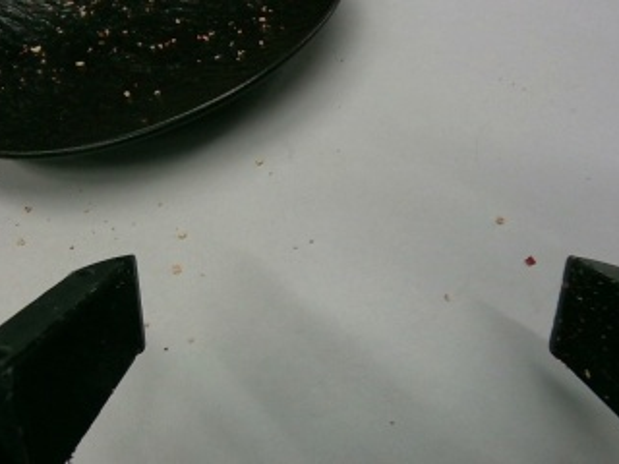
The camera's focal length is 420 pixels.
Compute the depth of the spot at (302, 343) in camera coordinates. ~11.6 cm.
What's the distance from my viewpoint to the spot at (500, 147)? ~14.4 cm.
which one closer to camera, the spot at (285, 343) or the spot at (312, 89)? The spot at (285, 343).
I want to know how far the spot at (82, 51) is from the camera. ~20.5 cm.
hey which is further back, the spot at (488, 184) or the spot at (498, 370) The spot at (488, 184).
